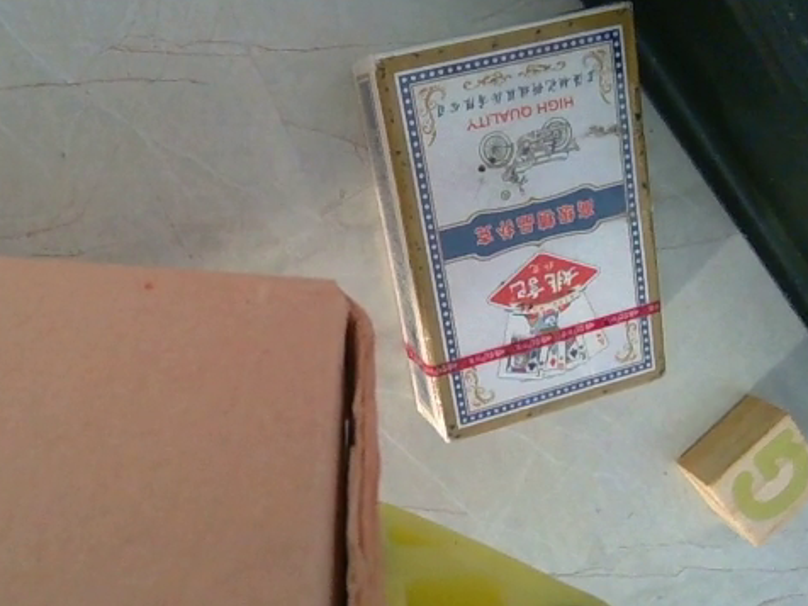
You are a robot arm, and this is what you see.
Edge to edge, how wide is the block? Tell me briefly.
I'd say 0.032 metres.

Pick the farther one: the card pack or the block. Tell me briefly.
The block is further.

